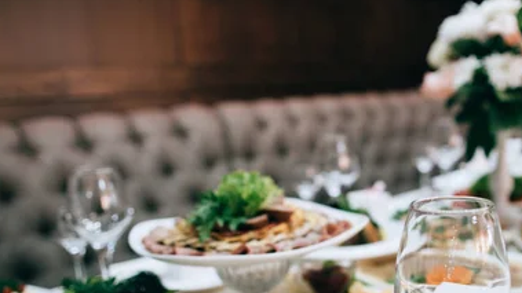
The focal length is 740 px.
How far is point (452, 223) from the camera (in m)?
0.592
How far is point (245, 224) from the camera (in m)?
0.853
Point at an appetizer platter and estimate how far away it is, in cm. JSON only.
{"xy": [245, 226], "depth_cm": 85.3}
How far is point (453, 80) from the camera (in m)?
1.189
